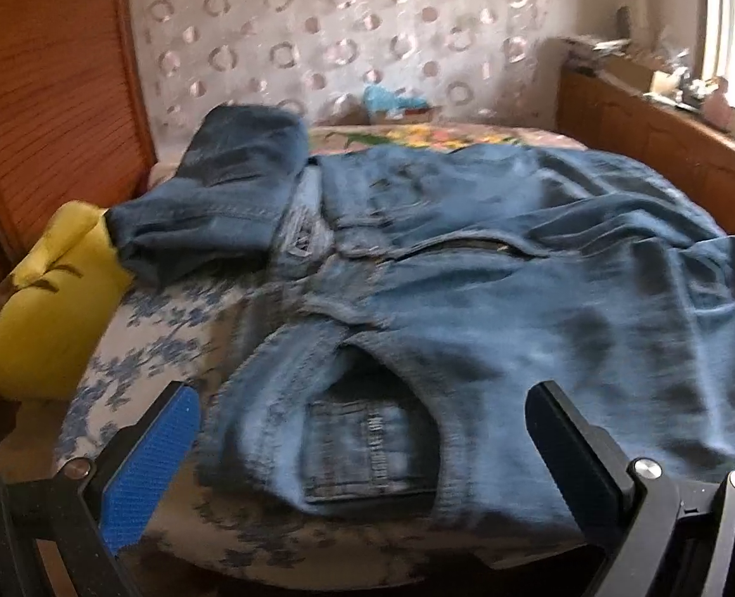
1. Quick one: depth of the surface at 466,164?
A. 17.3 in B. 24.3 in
A. 17.3 in
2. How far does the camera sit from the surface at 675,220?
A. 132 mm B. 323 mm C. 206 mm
B. 323 mm
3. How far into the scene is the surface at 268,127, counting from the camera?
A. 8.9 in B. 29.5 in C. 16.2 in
C. 16.2 in
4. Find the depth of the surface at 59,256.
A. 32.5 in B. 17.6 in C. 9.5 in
B. 17.6 in
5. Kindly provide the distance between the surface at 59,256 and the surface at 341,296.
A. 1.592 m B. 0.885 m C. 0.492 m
C. 0.492 m
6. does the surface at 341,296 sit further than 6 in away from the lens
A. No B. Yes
B. Yes
